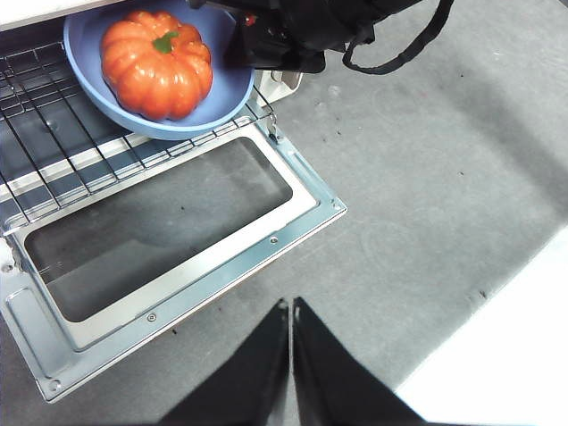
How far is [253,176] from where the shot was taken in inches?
17.65

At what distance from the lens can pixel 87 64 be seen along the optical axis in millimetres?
319

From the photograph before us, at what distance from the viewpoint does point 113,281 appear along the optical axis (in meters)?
0.363

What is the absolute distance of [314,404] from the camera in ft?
0.244

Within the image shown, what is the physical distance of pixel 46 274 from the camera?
355mm

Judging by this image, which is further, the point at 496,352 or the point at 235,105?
the point at 496,352

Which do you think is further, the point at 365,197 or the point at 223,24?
the point at 365,197

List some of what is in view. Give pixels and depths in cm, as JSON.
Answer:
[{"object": "pumpkin", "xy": [155, 63], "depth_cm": 30.4}, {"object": "rack", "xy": [53, 133], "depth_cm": 38.2}]

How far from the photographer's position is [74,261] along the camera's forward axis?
0.364m

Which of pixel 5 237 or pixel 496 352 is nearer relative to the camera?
pixel 5 237

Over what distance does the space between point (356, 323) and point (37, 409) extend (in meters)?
0.274

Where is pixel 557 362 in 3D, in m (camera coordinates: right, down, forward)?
(0.286, 0.156, 0.418)

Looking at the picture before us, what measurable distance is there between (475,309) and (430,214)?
11.5cm

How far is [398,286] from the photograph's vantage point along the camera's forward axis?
16.68 inches

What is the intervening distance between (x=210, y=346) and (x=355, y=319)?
14.1cm

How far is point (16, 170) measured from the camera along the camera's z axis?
366 millimetres

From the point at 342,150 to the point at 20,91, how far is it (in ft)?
1.132

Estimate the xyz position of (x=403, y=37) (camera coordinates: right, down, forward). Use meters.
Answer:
(0.184, -0.270, 0.625)
